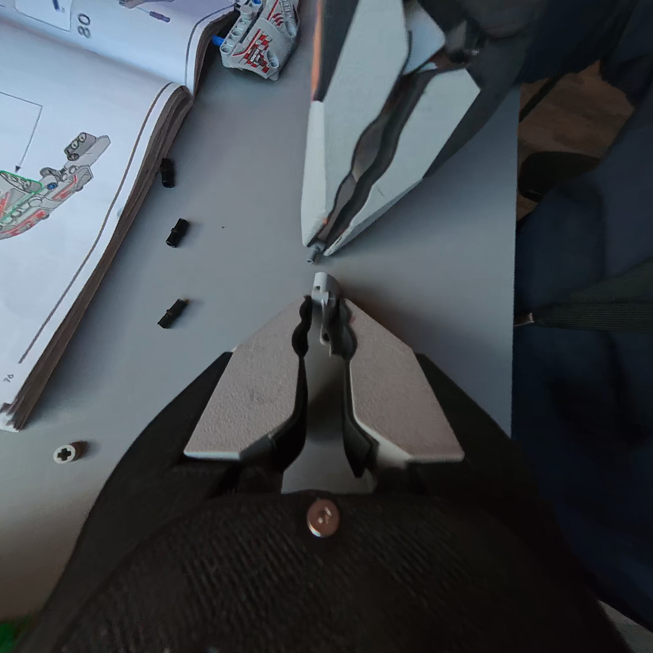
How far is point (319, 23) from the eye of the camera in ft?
0.347

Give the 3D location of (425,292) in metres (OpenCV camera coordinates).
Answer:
(0.062, -0.021, 0.172)

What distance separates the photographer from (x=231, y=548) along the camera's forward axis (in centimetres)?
4.6

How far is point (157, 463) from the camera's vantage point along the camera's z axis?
0.204ft

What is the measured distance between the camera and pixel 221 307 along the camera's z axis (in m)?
0.145

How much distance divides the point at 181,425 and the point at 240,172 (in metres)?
0.153

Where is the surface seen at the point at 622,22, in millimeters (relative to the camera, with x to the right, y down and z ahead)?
(245, -252, 227)

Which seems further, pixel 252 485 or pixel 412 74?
pixel 412 74

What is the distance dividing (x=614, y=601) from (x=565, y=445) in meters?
0.095

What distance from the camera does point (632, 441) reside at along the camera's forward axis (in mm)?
141

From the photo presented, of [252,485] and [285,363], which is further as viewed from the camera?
[285,363]

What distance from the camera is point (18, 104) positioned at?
135 millimetres

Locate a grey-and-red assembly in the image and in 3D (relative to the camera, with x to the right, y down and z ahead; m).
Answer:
[260,38], at (-0.042, -0.183, 0.175)

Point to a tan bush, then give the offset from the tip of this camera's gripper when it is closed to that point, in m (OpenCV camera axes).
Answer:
[69, 453], offset (-0.108, 0.068, -0.037)

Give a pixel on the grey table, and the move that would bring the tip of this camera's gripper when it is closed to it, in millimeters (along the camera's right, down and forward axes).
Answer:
(247,212), offset (-46, -52, 9)

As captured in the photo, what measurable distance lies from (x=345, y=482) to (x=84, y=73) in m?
0.250

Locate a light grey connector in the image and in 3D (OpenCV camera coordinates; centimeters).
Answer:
[323,291], at (-0.1, -1.7, 13.2)

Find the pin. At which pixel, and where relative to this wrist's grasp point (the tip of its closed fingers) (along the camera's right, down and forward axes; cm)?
(314, 255), offset (-0.7, -2.6, 0.6)

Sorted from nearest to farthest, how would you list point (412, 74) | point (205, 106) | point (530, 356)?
point (412, 74) → point (205, 106) → point (530, 356)

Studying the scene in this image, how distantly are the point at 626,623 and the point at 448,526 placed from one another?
0.348 m

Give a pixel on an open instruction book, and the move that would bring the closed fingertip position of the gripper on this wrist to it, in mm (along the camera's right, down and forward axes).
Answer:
(53, 177), offset (-133, -58, -18)

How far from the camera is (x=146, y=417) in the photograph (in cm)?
12.5

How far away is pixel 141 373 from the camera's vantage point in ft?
0.425
